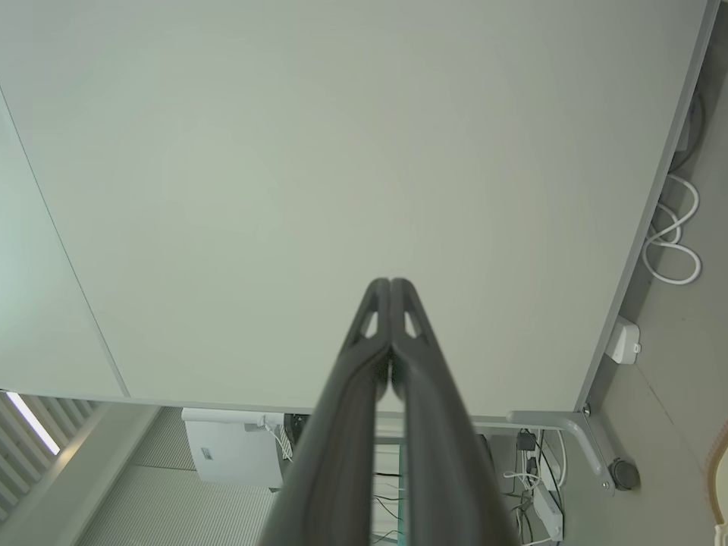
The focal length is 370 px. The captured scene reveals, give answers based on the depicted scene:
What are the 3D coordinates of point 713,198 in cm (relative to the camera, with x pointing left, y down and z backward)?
(-59.2, -12.7, -56.8)

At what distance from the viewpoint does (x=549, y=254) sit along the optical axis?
0.70 m

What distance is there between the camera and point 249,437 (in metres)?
1.10

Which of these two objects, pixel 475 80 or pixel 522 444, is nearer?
pixel 475 80

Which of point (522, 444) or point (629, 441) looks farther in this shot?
point (522, 444)

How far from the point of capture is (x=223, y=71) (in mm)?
604

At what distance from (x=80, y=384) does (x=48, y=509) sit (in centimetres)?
188.4

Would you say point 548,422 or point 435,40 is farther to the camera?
point 548,422

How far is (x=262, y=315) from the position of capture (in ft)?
2.79

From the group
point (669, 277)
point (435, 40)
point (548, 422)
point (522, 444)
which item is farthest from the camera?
point (522, 444)

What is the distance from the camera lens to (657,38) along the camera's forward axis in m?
0.51

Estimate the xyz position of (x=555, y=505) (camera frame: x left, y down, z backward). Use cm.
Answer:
(-63.5, 77.6, -117.3)

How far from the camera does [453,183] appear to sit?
656mm

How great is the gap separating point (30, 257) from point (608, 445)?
1397mm

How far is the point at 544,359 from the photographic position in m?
0.84

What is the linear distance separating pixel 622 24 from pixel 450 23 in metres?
0.26

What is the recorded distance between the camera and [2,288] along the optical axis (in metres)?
0.89

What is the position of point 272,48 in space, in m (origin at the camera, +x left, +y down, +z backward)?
(0.142, -0.349, -0.580)

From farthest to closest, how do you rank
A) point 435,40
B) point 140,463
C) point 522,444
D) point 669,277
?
point 140,463 → point 522,444 → point 669,277 → point 435,40

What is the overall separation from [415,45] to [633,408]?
873 millimetres

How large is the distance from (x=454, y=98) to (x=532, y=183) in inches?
7.98

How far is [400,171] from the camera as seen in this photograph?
656 millimetres

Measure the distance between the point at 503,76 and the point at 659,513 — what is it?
35.08 inches
